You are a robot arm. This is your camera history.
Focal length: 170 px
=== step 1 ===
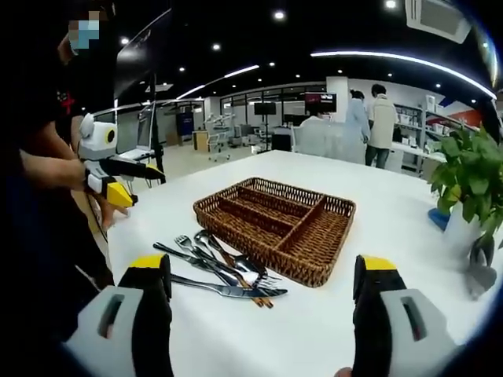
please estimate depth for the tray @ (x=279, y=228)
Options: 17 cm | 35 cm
35 cm
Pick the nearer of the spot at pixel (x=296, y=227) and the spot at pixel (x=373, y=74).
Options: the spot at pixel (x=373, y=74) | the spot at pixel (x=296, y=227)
the spot at pixel (x=296, y=227)
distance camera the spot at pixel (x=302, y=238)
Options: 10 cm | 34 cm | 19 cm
34 cm
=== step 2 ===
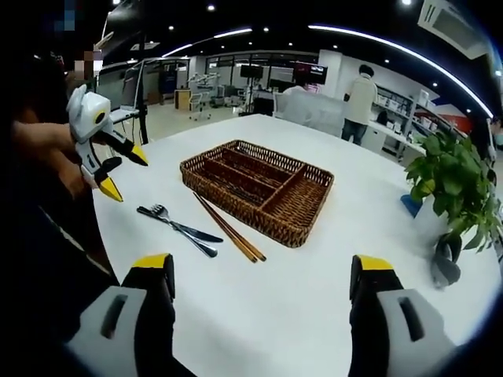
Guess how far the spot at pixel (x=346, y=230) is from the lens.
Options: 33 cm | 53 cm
33 cm
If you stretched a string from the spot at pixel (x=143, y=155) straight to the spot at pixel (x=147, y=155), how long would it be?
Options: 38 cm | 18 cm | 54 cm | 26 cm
38 cm
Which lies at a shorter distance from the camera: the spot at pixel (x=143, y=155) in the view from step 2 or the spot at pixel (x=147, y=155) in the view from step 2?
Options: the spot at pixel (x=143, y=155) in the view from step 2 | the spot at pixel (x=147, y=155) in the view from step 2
the spot at pixel (x=143, y=155) in the view from step 2
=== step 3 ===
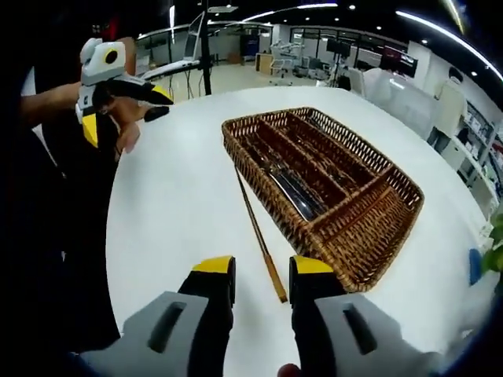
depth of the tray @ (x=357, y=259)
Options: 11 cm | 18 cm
18 cm
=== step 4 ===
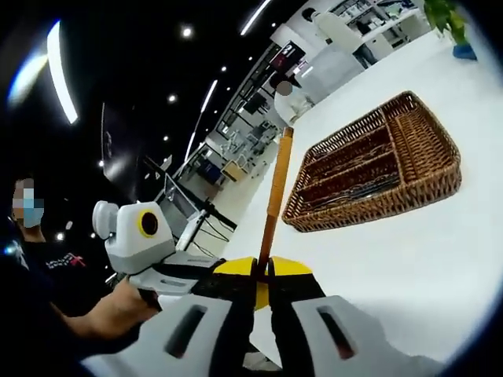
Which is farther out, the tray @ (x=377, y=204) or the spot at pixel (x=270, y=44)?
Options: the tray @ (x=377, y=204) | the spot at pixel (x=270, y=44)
the spot at pixel (x=270, y=44)
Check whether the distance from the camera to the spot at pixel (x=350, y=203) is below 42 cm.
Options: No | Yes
Yes
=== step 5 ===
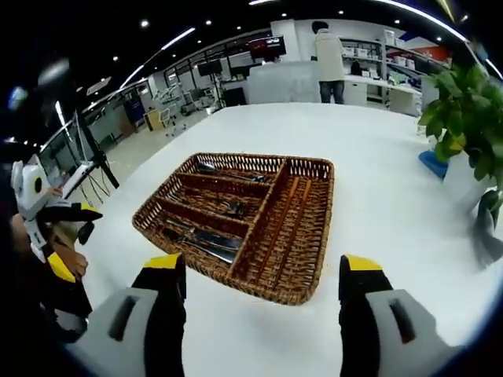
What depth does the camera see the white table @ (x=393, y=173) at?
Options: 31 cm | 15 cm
31 cm
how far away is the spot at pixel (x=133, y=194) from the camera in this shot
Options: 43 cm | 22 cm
43 cm
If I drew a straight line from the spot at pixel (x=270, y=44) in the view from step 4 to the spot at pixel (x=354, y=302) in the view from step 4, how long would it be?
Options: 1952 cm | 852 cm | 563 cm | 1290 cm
563 cm
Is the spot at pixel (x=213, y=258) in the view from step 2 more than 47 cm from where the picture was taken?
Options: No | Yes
No
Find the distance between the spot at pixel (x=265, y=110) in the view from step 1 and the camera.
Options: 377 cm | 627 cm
377 cm
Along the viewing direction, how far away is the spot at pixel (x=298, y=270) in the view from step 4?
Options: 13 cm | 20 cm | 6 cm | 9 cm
9 cm
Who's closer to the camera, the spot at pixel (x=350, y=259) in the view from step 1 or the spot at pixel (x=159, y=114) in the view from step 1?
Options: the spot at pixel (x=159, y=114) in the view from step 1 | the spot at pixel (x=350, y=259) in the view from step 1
the spot at pixel (x=350, y=259) in the view from step 1
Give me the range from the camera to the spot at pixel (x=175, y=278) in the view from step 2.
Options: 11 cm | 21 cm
21 cm
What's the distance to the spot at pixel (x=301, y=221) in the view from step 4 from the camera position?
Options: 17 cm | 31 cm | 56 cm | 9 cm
31 cm
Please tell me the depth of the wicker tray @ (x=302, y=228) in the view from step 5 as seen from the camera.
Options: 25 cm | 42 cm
25 cm
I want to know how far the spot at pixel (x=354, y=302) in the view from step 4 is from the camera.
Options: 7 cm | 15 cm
15 cm
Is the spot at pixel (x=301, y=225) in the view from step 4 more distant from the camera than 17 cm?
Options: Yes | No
Yes
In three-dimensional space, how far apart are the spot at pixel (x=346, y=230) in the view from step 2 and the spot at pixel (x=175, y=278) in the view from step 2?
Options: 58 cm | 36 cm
36 cm
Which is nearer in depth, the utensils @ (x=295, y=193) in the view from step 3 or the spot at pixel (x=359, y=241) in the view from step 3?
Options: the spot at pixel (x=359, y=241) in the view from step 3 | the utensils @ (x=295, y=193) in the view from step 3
the spot at pixel (x=359, y=241) in the view from step 3
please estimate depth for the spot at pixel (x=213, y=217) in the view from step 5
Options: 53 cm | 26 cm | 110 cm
26 cm
